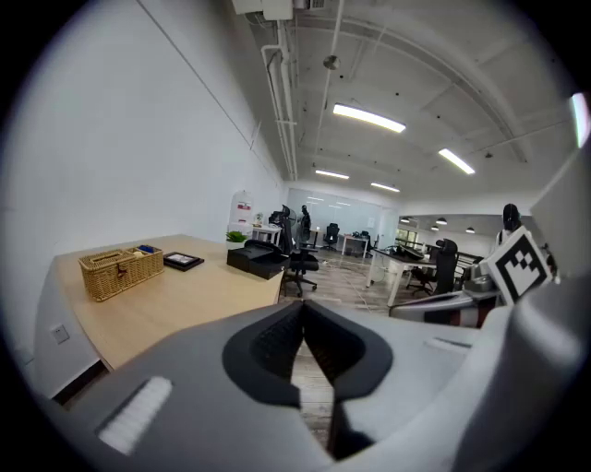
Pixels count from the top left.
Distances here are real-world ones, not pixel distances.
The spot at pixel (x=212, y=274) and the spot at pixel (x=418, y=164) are twenty feet apart.
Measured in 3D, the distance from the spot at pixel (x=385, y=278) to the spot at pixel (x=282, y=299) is nine feet.
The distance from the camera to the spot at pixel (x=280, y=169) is fourteen feet.
